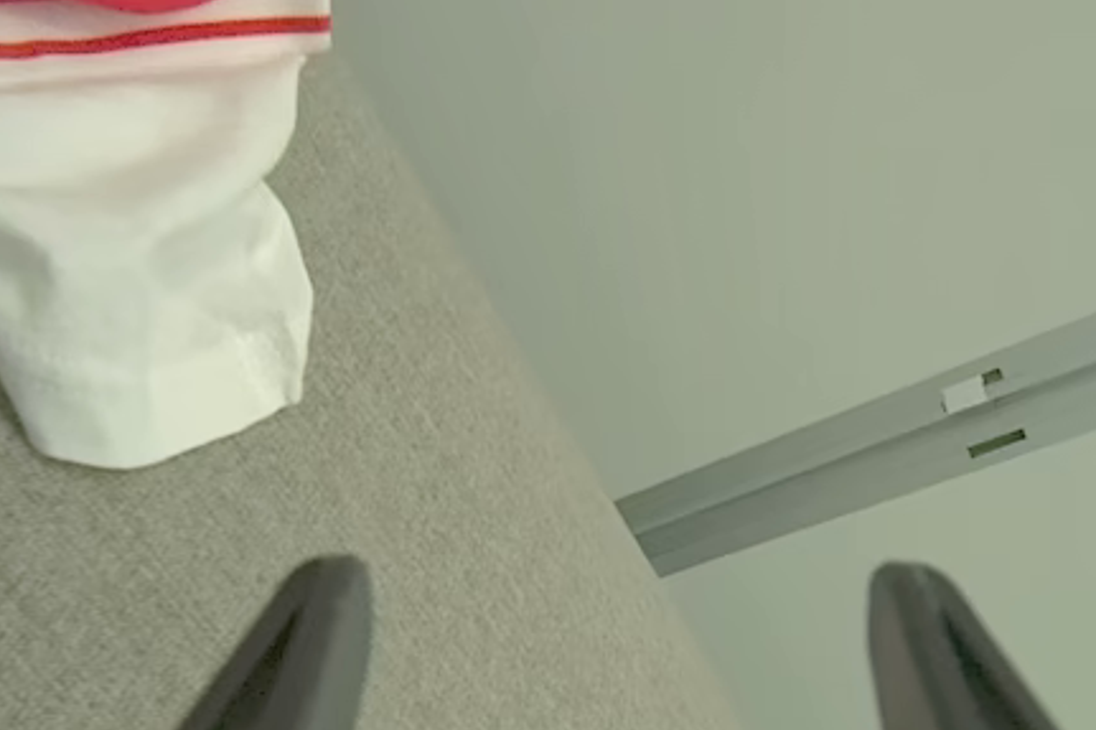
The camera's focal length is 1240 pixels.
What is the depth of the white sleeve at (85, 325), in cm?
21.0
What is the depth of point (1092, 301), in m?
0.697
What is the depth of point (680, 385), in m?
0.760
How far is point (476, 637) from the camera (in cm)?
32.7
